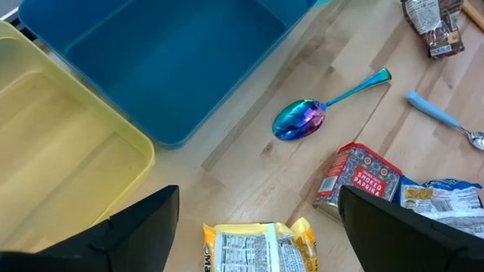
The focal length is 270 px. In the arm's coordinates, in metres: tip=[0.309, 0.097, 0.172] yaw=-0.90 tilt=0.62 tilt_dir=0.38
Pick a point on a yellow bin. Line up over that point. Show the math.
Yellow bin: pixel (64, 158)
Going straight down, the gripper lands at: (212, 208)
Offset right in the picture ~ -0.151 m
Offset up in the picture ~ 0.048 m
Picture right, in the arm's axes = (cos(yaw), sin(yaw)) = (cos(-0.90), sin(-0.90)) = (0.622, -0.783)
Picture up, in the arm's axes = (-sin(yaw), cos(yaw)) = (0.783, 0.622)
Move = offset right * picture right + offset up * picture up = -0.151 * (0.622, -0.783) + 0.048 * (0.783, 0.622) = (-0.056, 0.148) m
Target = tip + move = (0.309, 0.097) + (-0.056, 0.148) = (0.253, 0.245) m
Distance to move = sqrt((-0.056)**2 + 0.148**2) = 0.158 m
Lined up to begin with (within 0.02 m)? 0.158 >= 0.02, so no
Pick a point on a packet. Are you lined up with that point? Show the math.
Packet: pixel (261, 260)
Going straight down, the gripper lands at: (212, 208)
Offset right in the picture ~ 0.043 m
Offset up in the picture ~ -0.050 m
Picture right, in the arm's axes = (cos(yaw), sin(yaw)) = (cos(-0.90), sin(-0.90)) = (0.622, -0.783)
Picture up, in the arm's axes = (-sin(yaw), cos(yaw)) = (0.783, 0.622)
Move = offset right * picture right + offset up * picture up = 0.043 * (0.622, -0.783) + (-0.050) * (0.783, 0.622) = (-0.012, -0.065) m
Target = tip + move = (0.309, 0.097) + (-0.012, -0.065) = (0.297, 0.032) m
Distance to move = sqrt((-0.012)**2 + (-0.065)**2) = 0.066 m
Lined up (within 0.02 m)? 0.066 >= 0.02, so no
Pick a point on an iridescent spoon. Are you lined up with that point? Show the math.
Iridescent spoon: pixel (298, 121)
Going straight down, the gripper lands at: (212, 208)
Offset right in the picture ~ 0.099 m
Offset up in the picture ~ 0.100 m
Picture right, in the arm's axes = (cos(yaw), sin(yaw)) = (cos(-0.90), sin(-0.90)) = (0.622, -0.783)
Picture up, in the arm's axes = (-sin(yaw), cos(yaw)) = (0.783, 0.622)
Move = offset right * picture right + offset up * picture up = 0.099 * (0.622, -0.783) + 0.100 * (0.783, 0.622) = (0.140, -0.015) m
Target = tip + move = (0.309, 0.097) + (0.140, -0.015) = (0.449, 0.082) m
Distance to move = sqrt(0.140**2 + (-0.015)**2) = 0.141 m
Lined up (within 0.02 m)? 0.141 >= 0.02, so no
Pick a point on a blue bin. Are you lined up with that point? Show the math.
Blue bin: pixel (166, 53)
Going straight down, the gripper lands at: (212, 208)
Offset right in the picture ~ -0.059 m
Offset up in the picture ~ 0.180 m
Picture right, in the arm's axes = (cos(yaw), sin(yaw)) = (cos(-0.90), sin(-0.90)) = (0.622, -0.783)
Picture up, in the arm's axes = (-sin(yaw), cos(yaw)) = (0.783, 0.622)
Move = offset right * picture right + offset up * picture up = -0.059 * (0.622, -0.783) + 0.180 * (0.783, 0.622) = (0.104, 0.158) m
Target = tip + move = (0.309, 0.097) + (0.104, 0.158) = (0.413, 0.255) m
Distance to move = sqrt(0.104**2 + 0.158**2) = 0.189 m
Lined up (within 0.02 m)? 0.189 >= 0.02, so no
